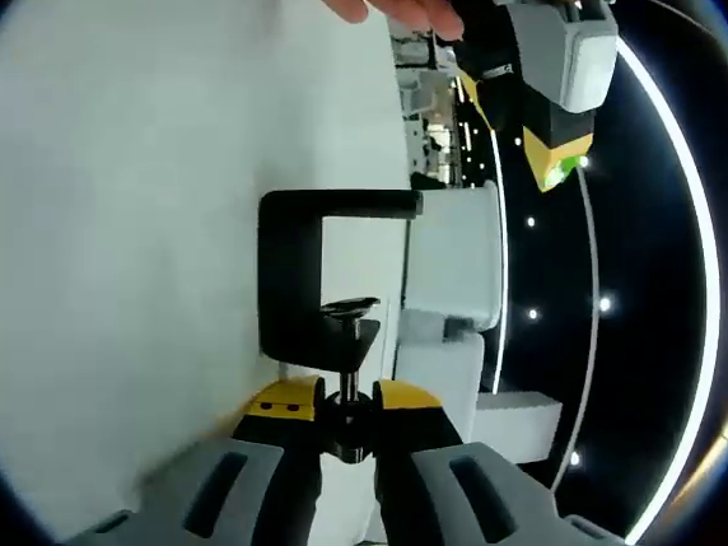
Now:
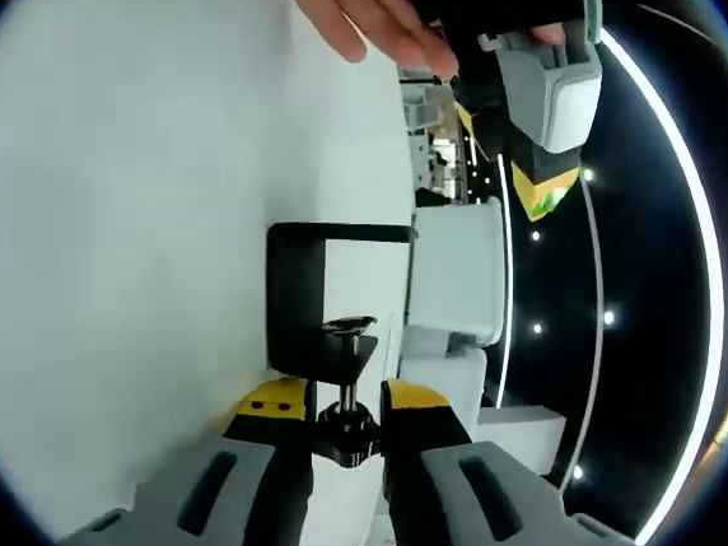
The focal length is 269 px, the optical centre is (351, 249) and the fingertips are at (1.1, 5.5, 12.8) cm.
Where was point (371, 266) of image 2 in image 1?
[369, 247]
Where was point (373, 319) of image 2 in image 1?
[376, 300]
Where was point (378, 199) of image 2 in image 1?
[376, 174]
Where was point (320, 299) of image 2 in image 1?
[317, 282]
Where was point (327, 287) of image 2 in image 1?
[324, 270]
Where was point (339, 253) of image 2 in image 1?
[336, 234]
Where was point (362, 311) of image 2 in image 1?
[362, 292]
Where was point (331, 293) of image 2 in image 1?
[328, 277]
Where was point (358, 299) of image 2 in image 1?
[355, 283]
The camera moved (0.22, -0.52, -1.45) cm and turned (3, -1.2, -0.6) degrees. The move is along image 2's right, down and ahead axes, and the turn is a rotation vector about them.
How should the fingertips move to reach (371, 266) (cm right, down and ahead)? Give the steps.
Match in image 1: (369, 247)
Lens distortion: small
Without the rotation = (369, 247) rotated by (-3, 1.2, 0.6) degrees = (375, 261)
Disparity in y = 261 - 266 = -5 px, too small to triangulate
Estimated depth: about 27.8 cm
Right of the camera = (x - centre x) * depth / focal length = (371 - 351) * 27.8 / 269 = 2.1 cm
Down from the camera = (y - centre y) * depth / focal length = (266 - 249) * 27.8 / 269 = 1.8 cm
From the fingertips = (right, down, depth) - fingertips = (2.1, 1.8, 27.8) - (1.1, 5.5, 12.8) = (1.0, -3.7, 15.0) cm
Between the fingers? no
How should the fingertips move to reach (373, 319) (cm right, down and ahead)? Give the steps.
Match in image 1: (376, 300)
Lens distortion: small
Without the rotation = (376, 300) rotated by (-3, 1.2, 0.6) degrees = (381, 315)
Disparity in x = 381 - 373 = 8 px, too small to triangulate
Estimated depth: about 11.9 cm
Right of the camera = (x - centre x) * depth / focal length = (373 - 351) * 11.9 / 269 = 1.0 cm
Down from the camera = (y - centre y) * depth / focal length = (319 - 249) * 11.9 / 269 = 3.1 cm
From the fingertips = (right, down, depth) - fingertips = (1.0, 3.1, 11.9) - (1.1, 5.5, 12.8) = (-0.1, -2.4, -0.9) cm
Between the fingers? no
